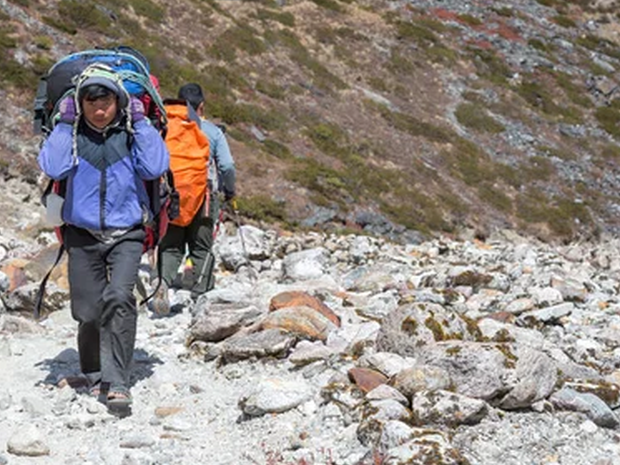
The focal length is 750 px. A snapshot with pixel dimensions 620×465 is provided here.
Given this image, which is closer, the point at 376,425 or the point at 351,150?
the point at 376,425

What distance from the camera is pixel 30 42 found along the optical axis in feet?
64.9

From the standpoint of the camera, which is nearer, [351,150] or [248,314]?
[248,314]

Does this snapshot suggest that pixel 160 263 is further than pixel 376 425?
Yes

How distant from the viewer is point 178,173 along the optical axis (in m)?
7.10

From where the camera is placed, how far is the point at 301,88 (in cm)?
2588

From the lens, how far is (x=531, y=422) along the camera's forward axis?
476cm

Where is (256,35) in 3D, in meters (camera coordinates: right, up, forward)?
(-2.04, 7.56, 28.39)

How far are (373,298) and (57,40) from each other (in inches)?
616

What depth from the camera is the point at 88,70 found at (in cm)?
480

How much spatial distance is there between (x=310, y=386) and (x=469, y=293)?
4.28 meters

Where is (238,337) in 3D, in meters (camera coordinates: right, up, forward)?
(-0.59, -0.87, 6.28)

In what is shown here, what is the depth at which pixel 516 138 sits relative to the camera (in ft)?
94.2

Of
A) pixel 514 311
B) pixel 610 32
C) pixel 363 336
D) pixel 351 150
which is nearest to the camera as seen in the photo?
pixel 363 336

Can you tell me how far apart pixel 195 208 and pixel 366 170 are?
554 inches

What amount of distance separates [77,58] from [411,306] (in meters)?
3.13

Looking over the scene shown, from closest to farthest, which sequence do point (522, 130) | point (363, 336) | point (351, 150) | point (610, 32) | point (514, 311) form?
point (363, 336) → point (514, 311) → point (351, 150) → point (522, 130) → point (610, 32)

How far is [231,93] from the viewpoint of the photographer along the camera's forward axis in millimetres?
23007

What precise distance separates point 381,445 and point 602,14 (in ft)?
153

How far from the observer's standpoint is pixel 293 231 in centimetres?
1593

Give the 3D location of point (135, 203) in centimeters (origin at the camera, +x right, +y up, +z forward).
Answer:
(-118, 20, 510)

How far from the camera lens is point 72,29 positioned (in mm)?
21788

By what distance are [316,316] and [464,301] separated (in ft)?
8.19
